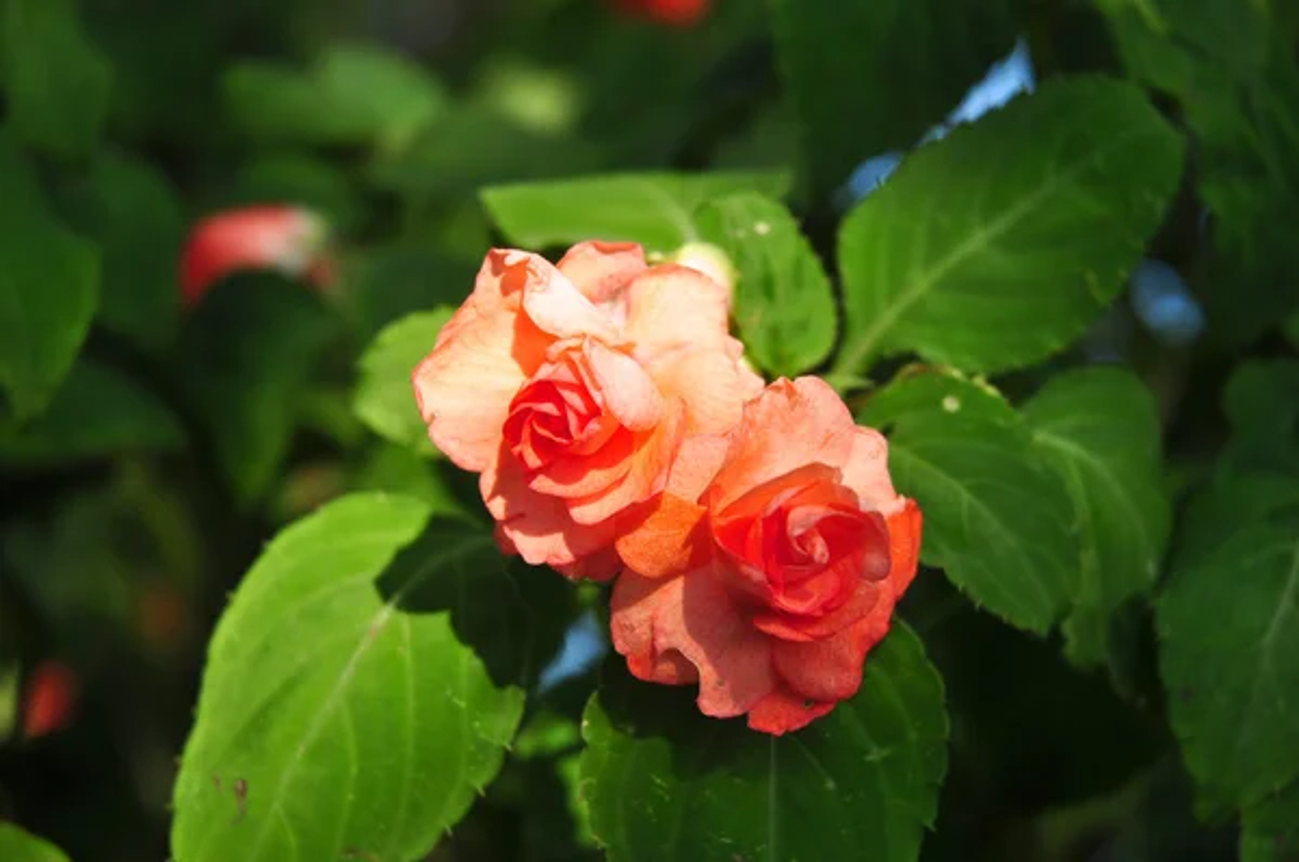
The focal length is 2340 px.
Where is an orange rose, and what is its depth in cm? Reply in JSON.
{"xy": [767, 564], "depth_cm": 25.0}
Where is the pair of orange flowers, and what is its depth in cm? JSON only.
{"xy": [674, 477], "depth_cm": 25.7}
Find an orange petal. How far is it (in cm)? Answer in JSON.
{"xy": [696, 635], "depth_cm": 25.7}
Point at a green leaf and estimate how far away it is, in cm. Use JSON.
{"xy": [1009, 230], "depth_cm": 30.4}
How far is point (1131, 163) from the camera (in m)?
0.29
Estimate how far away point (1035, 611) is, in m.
0.27
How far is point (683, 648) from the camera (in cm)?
25.6
